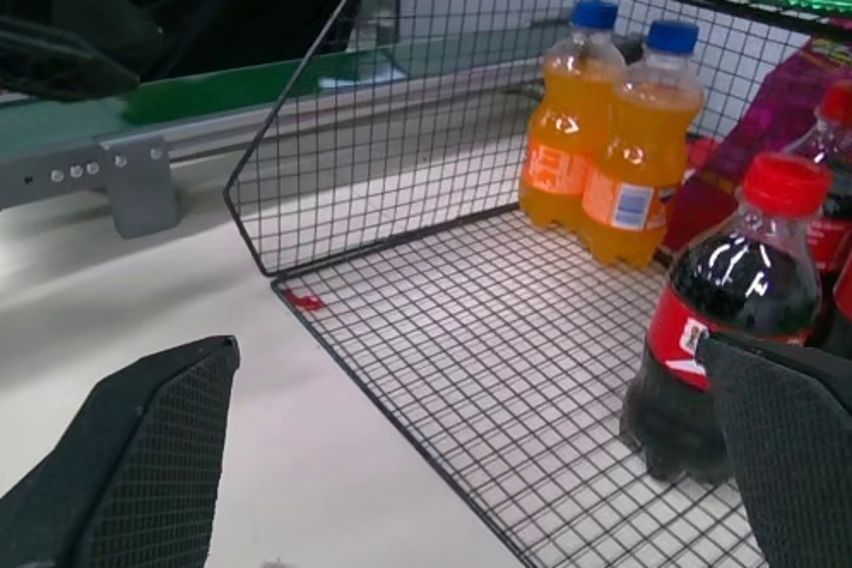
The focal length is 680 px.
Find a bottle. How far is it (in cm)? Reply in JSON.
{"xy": [745, 278], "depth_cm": 26.6}
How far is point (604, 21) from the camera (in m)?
0.441
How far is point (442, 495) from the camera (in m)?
0.312
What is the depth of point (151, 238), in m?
0.472
